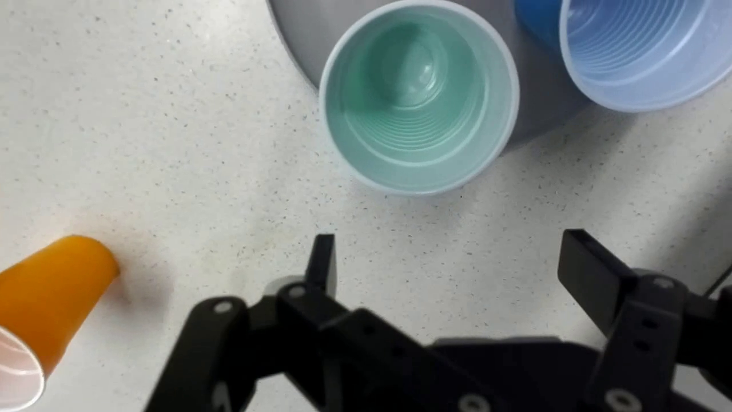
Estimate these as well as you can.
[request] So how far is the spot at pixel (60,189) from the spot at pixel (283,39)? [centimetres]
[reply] 23.3 cm
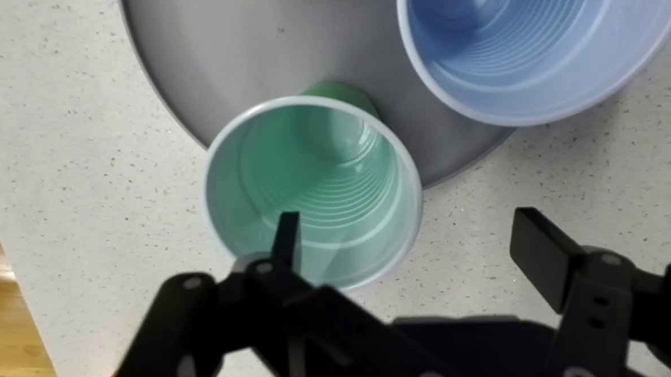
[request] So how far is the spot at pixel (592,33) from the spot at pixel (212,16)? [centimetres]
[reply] 20.4 cm
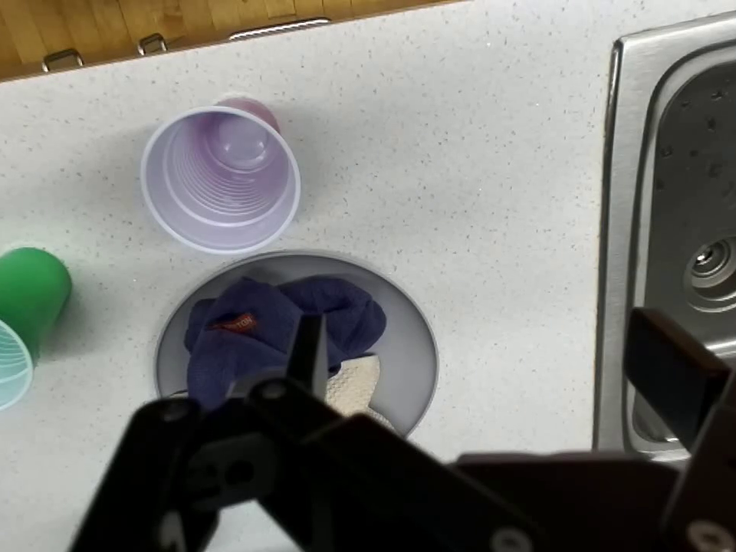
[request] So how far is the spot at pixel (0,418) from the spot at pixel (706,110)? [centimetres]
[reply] 77.6 cm
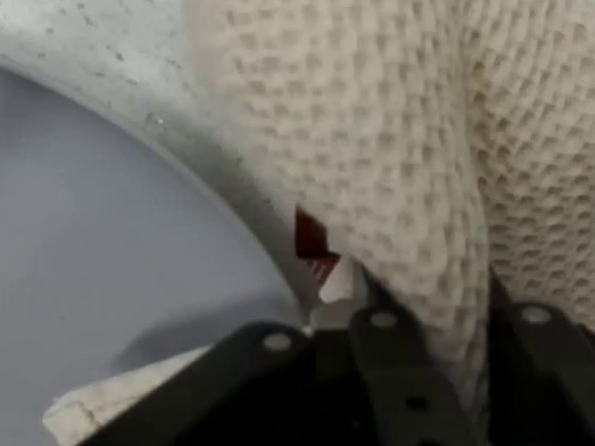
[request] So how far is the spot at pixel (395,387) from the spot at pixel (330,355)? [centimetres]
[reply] 2.7 cm
